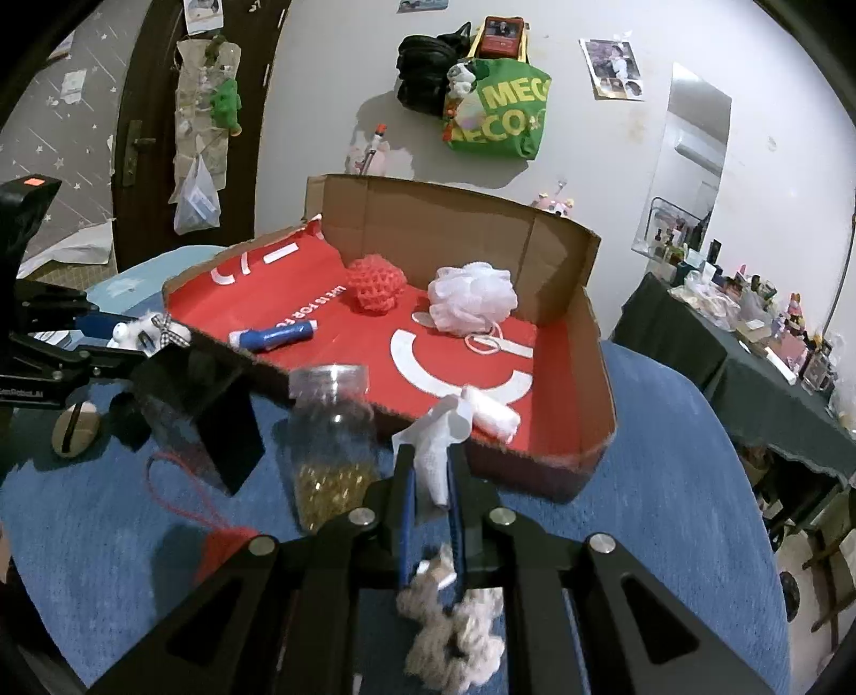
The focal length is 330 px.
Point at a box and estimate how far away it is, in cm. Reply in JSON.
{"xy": [423, 228], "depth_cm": 38.0}
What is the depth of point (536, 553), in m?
0.062
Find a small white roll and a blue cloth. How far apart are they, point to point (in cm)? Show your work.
Small white roll: pixel (495, 418), depth ~ 22.0 cm
Blue cloth: pixel (640, 498), depth ~ 19.7 cm
Offset across the image ~ 13.2 cm
Depth offset = 22.0 - 19.7 = 2.3 cm
Straight-line distance = sqrt(offset across the image**2 + depth offset**2) = sqrt(13.2**2 + 2.3**2) = 13.4 cm
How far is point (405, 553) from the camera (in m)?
0.070
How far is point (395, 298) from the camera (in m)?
0.343
